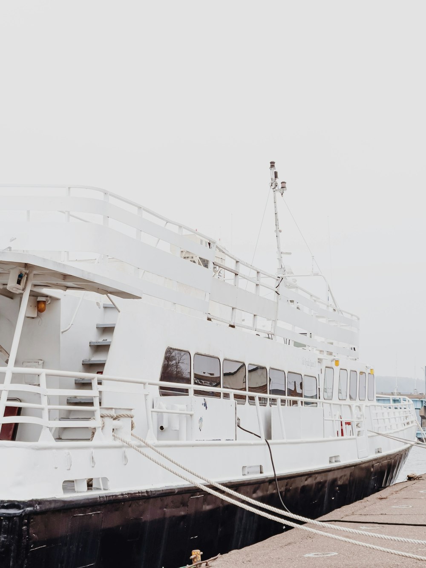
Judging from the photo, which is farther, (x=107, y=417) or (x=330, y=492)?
(x=330, y=492)

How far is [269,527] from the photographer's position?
9.52 metres

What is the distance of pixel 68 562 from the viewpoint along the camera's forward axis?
6.22 m

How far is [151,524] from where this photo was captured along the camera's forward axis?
23.5 feet

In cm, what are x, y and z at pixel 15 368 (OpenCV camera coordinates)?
(-202, 87, 632)

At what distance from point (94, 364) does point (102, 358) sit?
0.51 feet

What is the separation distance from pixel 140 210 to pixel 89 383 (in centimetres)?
296

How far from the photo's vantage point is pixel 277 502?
382 inches

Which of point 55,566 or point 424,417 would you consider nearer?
point 55,566

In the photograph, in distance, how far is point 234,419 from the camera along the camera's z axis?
8977 mm

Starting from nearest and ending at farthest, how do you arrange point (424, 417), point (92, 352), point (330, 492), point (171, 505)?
1. point (171, 505)
2. point (92, 352)
3. point (330, 492)
4. point (424, 417)

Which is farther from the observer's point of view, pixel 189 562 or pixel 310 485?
pixel 310 485

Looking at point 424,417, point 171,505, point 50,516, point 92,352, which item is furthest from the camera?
point 424,417

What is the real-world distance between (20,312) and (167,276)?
3798 millimetres

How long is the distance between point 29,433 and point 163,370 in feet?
6.83

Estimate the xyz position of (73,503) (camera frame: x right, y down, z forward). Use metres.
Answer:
(-1.41, 2.22, 6.26)

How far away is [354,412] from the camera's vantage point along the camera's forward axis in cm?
1312

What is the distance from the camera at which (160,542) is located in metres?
7.28

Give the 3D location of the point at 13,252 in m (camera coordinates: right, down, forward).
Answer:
(-2.13, -0.34, 6.62)

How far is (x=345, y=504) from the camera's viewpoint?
1262cm

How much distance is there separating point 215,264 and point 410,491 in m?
6.92

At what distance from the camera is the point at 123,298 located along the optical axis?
8.09 m

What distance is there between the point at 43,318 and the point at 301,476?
5073 mm
